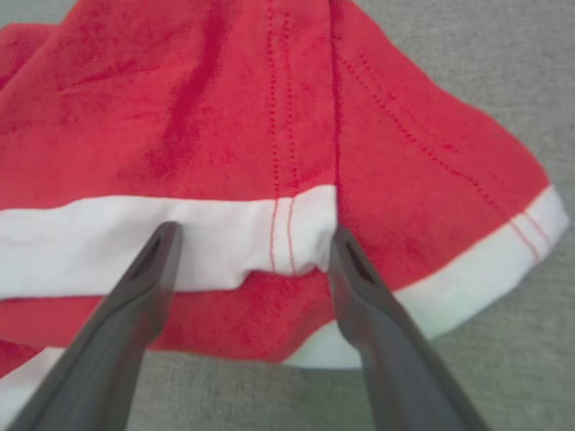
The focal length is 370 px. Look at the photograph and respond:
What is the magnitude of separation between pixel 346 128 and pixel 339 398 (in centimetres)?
7.8

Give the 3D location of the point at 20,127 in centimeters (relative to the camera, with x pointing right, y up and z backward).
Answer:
(-9.3, 3.1, -11.8)

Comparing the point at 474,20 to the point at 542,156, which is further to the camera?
the point at 474,20

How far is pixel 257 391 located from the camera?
0.108 meters

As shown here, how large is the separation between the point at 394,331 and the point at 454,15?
123mm

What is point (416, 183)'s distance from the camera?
0.346 feet

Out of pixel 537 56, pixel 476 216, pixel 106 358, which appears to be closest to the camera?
pixel 106 358

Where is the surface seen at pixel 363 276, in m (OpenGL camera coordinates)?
(0.018, -0.015, -0.090)

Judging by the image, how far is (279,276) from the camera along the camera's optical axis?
0.358 ft

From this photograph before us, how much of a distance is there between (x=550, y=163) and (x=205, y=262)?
10.5cm

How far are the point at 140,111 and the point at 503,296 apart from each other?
120 millimetres

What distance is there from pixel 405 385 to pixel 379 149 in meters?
0.067

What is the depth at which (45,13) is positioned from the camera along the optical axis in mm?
226

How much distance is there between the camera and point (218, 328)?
0.351 ft

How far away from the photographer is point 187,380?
0.114 meters

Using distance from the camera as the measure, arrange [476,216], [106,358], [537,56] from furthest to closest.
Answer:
[537,56]
[476,216]
[106,358]

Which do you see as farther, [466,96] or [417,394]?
[466,96]

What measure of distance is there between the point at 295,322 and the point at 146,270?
1.73 inches

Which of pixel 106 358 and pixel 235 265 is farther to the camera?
pixel 235 265

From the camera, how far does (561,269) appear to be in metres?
0.101

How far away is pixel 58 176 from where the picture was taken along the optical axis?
0.380 ft

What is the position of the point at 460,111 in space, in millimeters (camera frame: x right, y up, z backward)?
(51, 31, -111)

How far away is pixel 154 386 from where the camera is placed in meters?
0.116
